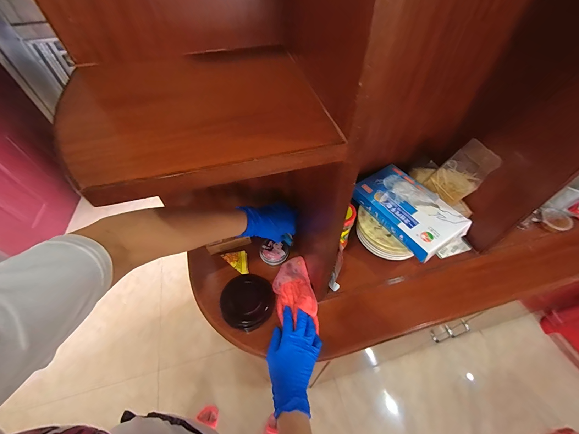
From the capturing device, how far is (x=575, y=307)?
124.5cm

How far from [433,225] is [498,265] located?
0.26m

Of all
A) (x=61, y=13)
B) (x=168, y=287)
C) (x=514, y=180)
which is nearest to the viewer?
(x=61, y=13)

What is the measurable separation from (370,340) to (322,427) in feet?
2.77

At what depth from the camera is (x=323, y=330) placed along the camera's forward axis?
53.5 centimetres

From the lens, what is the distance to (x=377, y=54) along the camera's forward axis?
1.446ft

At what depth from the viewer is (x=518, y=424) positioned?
115.5cm

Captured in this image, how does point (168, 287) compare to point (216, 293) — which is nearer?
point (216, 293)

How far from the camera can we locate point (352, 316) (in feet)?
1.76

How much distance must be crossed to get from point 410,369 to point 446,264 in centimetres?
88.1

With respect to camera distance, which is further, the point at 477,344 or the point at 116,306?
the point at 116,306

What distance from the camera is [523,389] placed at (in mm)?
1207

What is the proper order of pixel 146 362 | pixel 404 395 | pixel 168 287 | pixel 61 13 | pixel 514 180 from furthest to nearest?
pixel 168 287 → pixel 146 362 → pixel 404 395 → pixel 514 180 → pixel 61 13

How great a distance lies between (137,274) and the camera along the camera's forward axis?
4.723ft

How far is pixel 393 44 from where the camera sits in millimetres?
431

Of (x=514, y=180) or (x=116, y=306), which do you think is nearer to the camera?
(x=514, y=180)

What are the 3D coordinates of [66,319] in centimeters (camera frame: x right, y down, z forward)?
(-22.1, 10.2, 25.6)

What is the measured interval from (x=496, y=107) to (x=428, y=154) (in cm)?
15.6

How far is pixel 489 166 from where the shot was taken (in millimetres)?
531

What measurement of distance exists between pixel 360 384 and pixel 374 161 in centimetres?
101.2

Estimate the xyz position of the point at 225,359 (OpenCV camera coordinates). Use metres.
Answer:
(-0.320, 0.712, 1.291)

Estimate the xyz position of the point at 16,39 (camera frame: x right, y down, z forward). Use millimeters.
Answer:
(-1623, -1055, 1535)

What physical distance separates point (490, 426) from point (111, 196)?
5.424 feet
